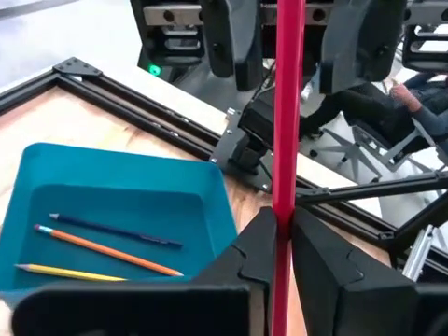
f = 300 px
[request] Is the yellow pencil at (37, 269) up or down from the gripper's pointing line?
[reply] Down.
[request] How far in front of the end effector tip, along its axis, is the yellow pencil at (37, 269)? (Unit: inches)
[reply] Approximately 7 inches.
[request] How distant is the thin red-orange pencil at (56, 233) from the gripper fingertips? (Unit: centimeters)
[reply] Approximately 37 centimeters.
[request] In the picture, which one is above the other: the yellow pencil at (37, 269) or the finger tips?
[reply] The finger tips.
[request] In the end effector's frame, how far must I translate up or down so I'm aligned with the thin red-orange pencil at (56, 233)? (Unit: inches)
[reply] 6 inches down.
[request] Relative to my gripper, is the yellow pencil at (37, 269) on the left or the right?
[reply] Left.
